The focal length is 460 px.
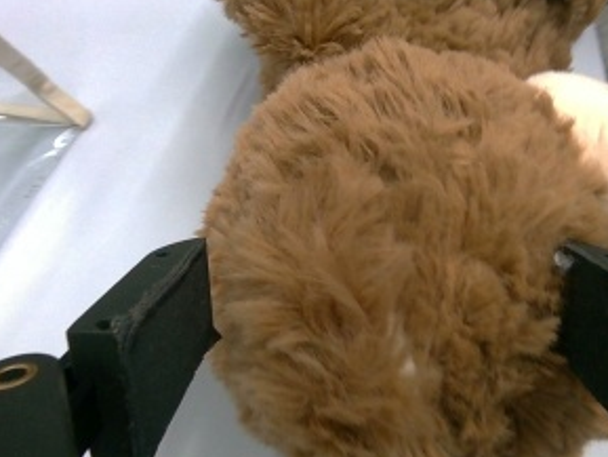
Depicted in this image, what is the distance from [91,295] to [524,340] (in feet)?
0.574

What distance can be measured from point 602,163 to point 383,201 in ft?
0.174

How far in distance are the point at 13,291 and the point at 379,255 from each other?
18.2 cm

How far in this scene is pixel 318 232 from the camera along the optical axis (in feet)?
0.289

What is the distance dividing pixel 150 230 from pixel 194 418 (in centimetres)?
8.8

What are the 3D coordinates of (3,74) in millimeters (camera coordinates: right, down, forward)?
(-173, -89, 277)

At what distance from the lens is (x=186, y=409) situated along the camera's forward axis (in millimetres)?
171

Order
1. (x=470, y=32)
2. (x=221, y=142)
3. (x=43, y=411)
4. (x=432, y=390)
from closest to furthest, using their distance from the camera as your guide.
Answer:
(x=43, y=411) < (x=432, y=390) < (x=470, y=32) < (x=221, y=142)

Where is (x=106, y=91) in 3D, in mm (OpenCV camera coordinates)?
(-112, -78, 269)

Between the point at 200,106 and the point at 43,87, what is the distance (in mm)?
76

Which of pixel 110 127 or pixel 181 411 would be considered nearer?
pixel 181 411

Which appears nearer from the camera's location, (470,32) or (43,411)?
(43,411)

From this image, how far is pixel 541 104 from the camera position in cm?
10.3

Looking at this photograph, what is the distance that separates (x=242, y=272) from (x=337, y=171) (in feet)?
0.091

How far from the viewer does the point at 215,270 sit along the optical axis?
10.1 centimetres

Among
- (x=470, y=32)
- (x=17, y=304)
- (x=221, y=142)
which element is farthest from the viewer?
(x=221, y=142)

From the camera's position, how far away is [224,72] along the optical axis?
275 millimetres

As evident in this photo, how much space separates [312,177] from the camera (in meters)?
0.093

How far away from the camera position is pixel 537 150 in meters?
0.094

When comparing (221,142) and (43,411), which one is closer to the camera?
(43,411)

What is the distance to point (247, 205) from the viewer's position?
98mm

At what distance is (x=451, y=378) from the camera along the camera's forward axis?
0.081 meters

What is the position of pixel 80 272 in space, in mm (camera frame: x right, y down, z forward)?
(-96, 19, 206)
